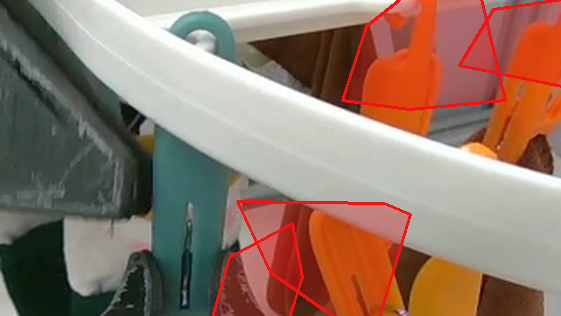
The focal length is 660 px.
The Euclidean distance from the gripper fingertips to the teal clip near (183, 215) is 26 mm.
